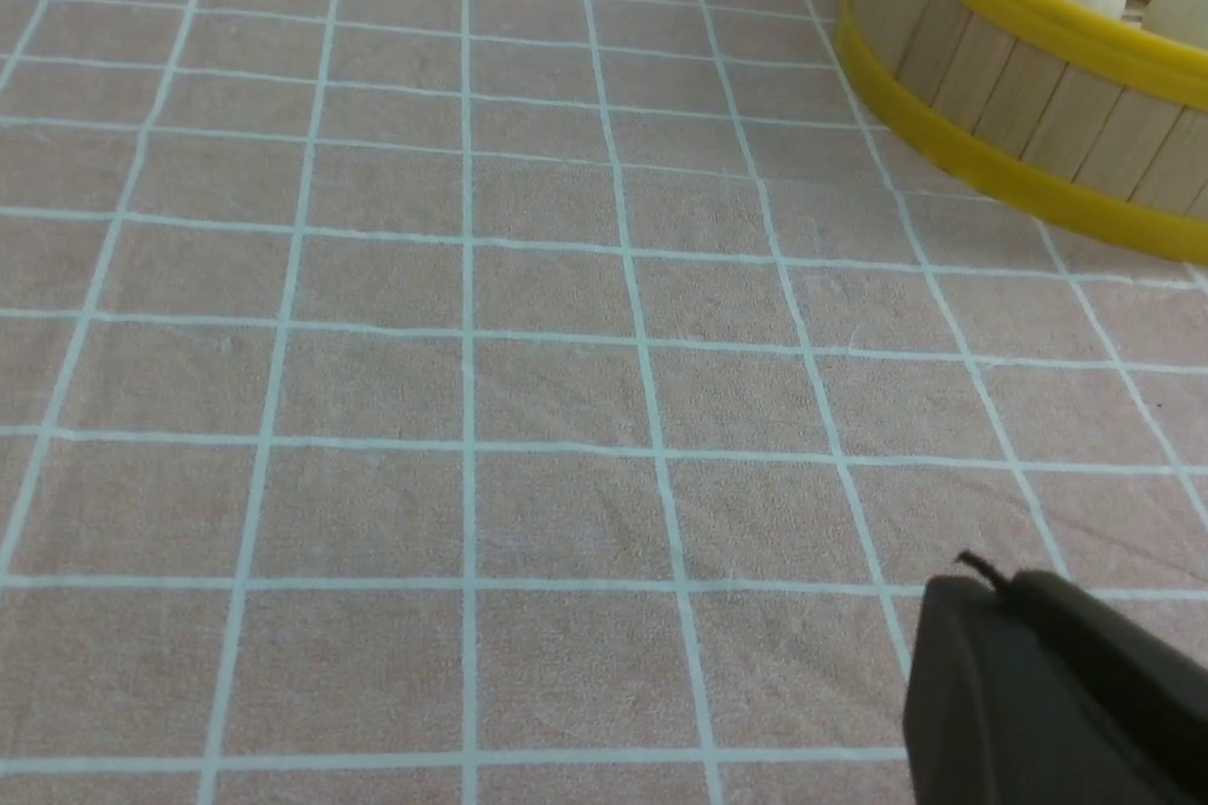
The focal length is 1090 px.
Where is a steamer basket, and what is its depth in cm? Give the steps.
Location: (1070, 115)
Edges: (1051, 222), (1128, 25)
Size in the image = √((1128 − 1051)² + (222 − 25)²) = 212 px
True size ≈ 6.6 cm
Distance = focal length × true size / size in the image = 1090 × 6.6 / 212 = 33.9 cm
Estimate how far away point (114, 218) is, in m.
0.309
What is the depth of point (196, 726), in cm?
21.2
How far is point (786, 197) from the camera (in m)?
0.359
